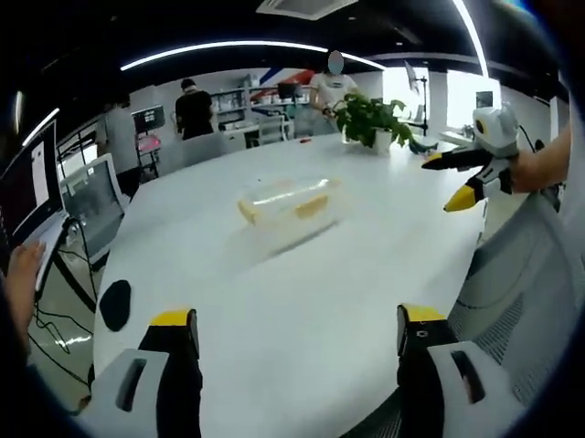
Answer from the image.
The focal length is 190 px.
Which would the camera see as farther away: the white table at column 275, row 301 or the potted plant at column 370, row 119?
That's the potted plant.
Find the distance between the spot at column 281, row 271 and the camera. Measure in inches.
The spot at column 281, row 271 sits about 11.0 inches away.
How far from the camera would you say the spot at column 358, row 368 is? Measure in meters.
About 0.148 meters from the camera.
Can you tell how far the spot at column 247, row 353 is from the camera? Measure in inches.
Roughly 6.8 inches from the viewpoint.
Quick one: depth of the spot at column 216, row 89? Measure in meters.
Roughly 3.883 meters from the viewpoint.
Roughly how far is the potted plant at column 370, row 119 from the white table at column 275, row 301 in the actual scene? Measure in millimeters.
About 786 millimeters apart.
